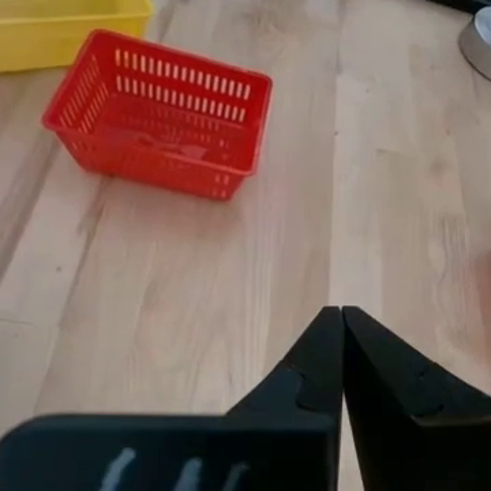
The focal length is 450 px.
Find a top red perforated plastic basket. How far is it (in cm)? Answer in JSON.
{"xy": [156, 115], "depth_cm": 40.0}
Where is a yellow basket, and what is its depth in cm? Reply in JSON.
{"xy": [26, 34], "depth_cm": 35.3}
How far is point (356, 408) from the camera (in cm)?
8.8
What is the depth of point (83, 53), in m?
0.339
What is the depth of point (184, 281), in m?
0.334
